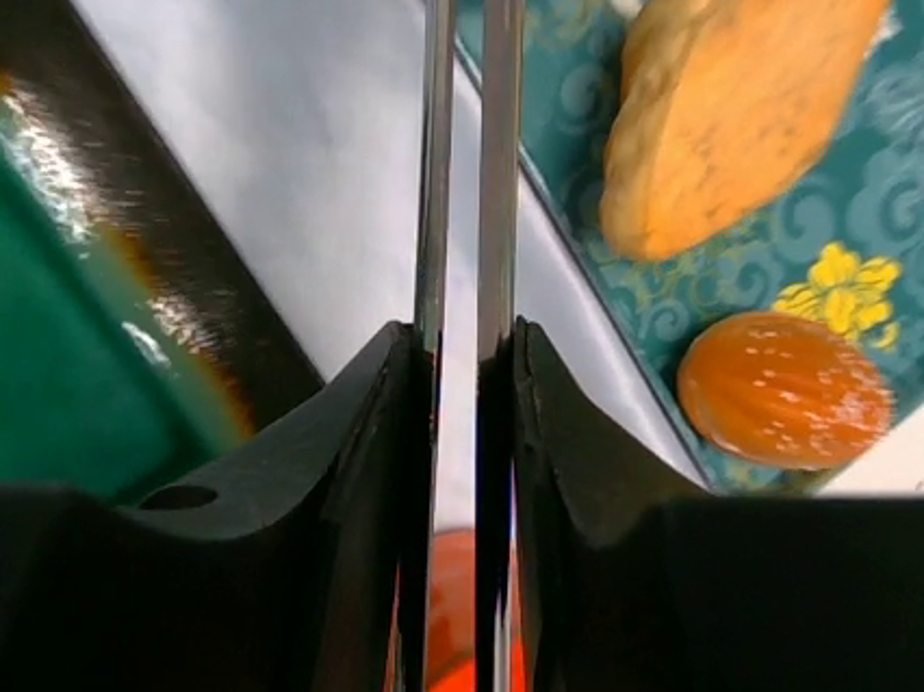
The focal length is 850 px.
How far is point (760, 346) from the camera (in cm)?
29.7
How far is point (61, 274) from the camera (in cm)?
25.5
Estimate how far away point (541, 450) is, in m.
0.090
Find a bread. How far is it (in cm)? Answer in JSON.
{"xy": [742, 61], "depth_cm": 26.8}
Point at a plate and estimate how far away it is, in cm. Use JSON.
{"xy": [33, 309], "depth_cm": 25.4}
